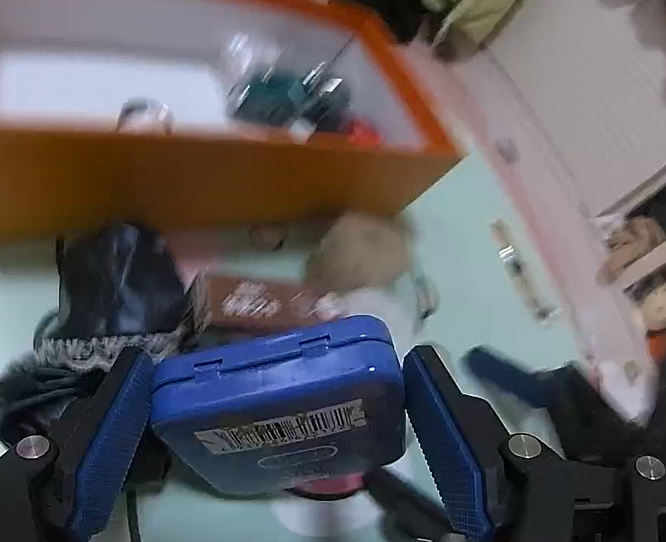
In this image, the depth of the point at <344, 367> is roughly 9.7 centimetres.
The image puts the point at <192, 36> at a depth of 23.2 centimetres.
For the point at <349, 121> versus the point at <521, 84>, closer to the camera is the point at <349, 121>.
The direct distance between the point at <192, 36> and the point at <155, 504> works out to 23.6 centimetres.
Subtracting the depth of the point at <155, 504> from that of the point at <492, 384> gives 12.7 centimetres.
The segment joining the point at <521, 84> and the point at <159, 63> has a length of 104.7 centimetres.
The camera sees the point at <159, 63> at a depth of 23.1 centimetres.
